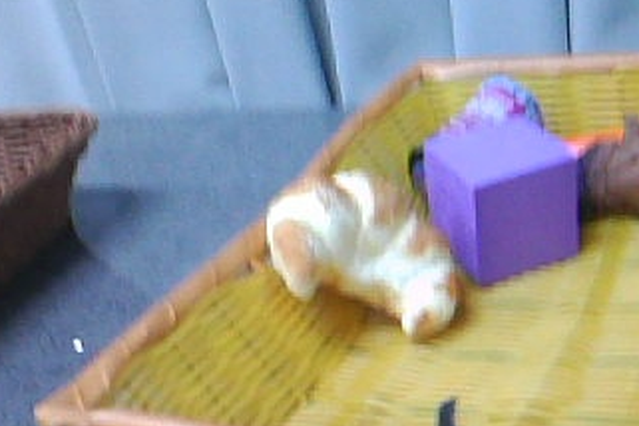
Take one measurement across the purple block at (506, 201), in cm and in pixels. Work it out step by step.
True size ≈ 7.8 cm
Opposite edges: (491, 126), (521, 271)
Size in the image = √((521 - 491)² + (271 - 126)²) = 148 px
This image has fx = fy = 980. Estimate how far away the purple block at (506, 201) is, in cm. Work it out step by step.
Distance from the camera = focal length × true size / size in the image = 980 × 7.8 / 148 = 51.6 cm
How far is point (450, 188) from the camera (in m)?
0.49
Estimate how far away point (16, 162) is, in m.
0.66
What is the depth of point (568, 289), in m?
0.49
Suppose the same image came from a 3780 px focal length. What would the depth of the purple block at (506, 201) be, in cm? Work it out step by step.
Distance from the camera = focal length × true size / size in the image = 3780 × 7.8 / 148 = 199.2 cm
